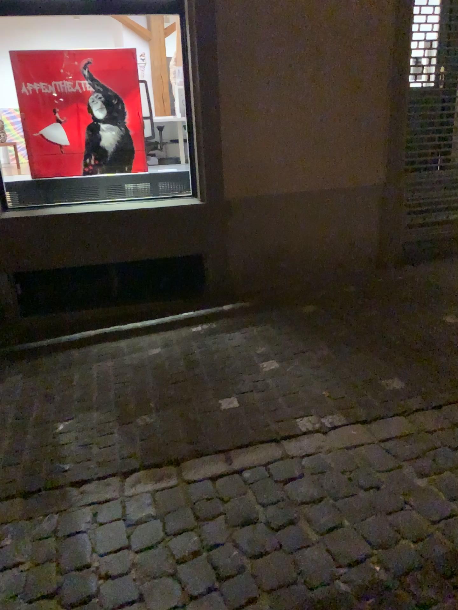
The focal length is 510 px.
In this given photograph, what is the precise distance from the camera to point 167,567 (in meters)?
1.76

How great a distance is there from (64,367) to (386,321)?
2174 mm

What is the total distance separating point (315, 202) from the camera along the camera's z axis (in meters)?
4.09

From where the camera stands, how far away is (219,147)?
379cm

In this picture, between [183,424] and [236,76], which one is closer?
[183,424]

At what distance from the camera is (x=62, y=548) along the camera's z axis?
1.91 metres

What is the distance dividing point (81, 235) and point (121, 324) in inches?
28.5

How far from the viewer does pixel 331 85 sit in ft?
12.6

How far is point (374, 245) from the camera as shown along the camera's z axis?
4.32 m

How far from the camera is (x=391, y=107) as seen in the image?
13.1 ft

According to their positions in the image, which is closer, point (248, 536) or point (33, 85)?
point (248, 536)

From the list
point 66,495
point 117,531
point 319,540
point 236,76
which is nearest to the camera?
point 319,540

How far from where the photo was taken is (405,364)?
9.57 feet

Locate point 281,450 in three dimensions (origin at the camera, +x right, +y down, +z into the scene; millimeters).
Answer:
(246, 701, 2330)

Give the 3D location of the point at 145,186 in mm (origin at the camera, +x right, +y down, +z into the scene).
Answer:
(-668, -912, 4098)

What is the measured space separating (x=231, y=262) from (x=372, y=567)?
2.74 meters

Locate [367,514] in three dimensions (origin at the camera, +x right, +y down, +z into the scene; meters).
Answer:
(0.52, 0.81, 1.89)

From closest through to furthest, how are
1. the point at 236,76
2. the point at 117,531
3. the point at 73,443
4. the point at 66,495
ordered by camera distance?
the point at 117,531 < the point at 66,495 < the point at 73,443 < the point at 236,76

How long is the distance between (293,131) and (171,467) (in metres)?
2.69

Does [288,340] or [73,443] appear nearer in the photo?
[73,443]

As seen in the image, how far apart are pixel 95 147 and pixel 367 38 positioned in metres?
2.22

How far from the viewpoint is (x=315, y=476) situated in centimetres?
214

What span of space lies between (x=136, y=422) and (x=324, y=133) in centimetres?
262
